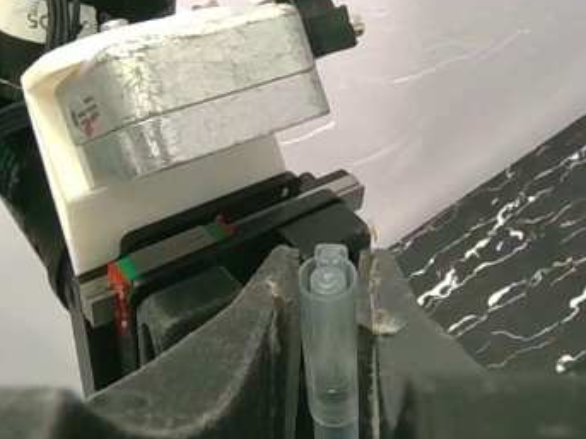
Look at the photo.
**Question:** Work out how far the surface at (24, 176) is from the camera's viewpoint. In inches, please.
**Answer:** About 9.3 inches

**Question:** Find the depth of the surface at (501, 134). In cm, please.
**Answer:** About 79.0 centimeters

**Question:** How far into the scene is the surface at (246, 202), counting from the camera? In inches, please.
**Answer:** About 7.3 inches

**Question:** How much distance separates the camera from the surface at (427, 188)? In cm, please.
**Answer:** About 78.4 centimeters

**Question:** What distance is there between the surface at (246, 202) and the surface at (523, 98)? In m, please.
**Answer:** About 0.672 meters

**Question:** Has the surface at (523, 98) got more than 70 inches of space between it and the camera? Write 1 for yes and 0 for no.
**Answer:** 0

